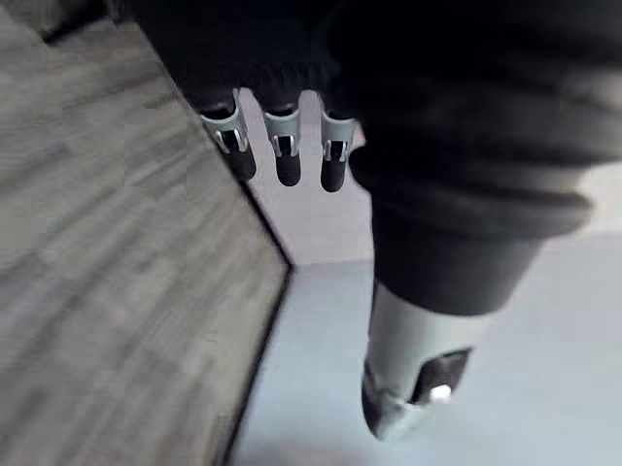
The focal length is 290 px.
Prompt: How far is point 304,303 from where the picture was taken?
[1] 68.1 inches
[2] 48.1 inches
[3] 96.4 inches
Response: 2

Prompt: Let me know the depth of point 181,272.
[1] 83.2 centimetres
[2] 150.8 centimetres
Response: 1

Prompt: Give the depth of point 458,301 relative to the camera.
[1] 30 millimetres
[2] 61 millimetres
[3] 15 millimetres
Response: 2

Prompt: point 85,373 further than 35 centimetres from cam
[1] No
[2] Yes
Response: 2

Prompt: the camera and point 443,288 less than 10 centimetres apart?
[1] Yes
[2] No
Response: 1

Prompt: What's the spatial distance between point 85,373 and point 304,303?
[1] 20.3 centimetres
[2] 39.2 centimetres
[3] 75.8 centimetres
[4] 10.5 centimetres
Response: 3

